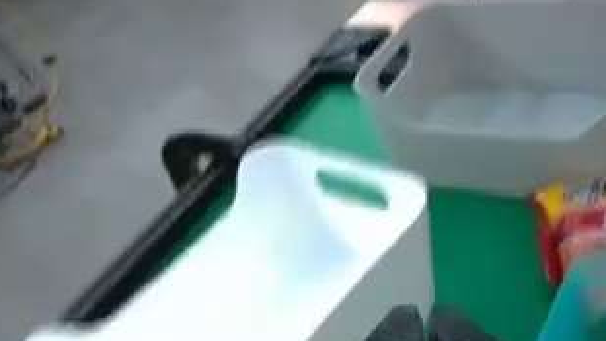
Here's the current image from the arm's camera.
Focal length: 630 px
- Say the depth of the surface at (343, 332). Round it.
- approx. 0.3 m
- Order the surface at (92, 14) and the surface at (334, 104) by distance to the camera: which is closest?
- the surface at (334, 104)
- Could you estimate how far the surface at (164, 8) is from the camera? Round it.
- approx. 3.8 m
